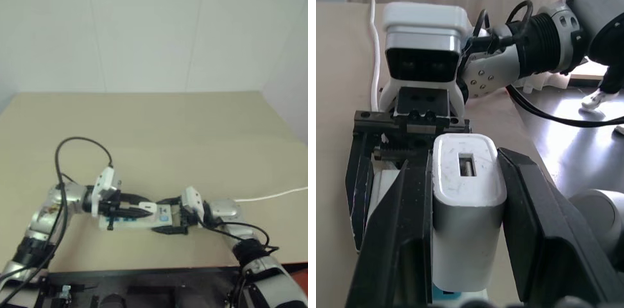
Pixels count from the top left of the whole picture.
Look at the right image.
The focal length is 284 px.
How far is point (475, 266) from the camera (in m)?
0.094
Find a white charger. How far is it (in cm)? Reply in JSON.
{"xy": [466, 201], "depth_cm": 7.7}
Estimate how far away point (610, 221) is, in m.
0.323
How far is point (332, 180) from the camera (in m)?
0.208
